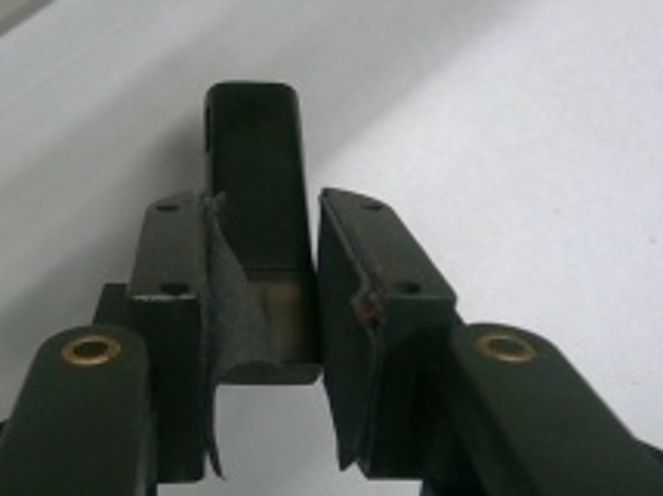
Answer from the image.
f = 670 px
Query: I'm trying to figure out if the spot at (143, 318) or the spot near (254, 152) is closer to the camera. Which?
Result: The spot at (143, 318) is closer to the camera.
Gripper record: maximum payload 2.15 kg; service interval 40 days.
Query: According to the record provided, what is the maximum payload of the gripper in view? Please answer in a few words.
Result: 2.15 kg
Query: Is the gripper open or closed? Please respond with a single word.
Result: Open
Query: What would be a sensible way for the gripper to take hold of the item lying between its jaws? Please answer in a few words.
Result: Close gently on its long sides.
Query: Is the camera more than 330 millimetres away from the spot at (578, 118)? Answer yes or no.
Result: No.
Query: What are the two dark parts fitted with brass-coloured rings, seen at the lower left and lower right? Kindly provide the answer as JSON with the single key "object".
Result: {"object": "gripper fingers"}
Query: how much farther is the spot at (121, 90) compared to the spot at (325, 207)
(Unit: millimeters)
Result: Something like 29 millimetres.
